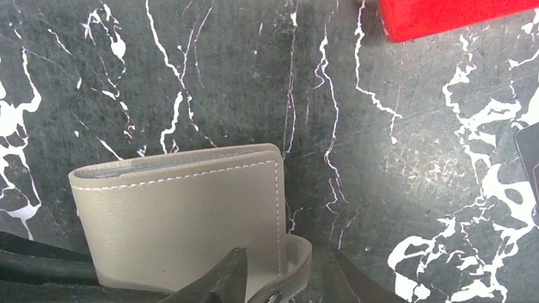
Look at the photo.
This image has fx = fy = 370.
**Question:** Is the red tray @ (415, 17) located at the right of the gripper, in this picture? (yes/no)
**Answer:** yes

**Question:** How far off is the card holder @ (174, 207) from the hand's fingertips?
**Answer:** 46 mm

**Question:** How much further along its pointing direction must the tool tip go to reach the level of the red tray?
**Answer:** 19 mm

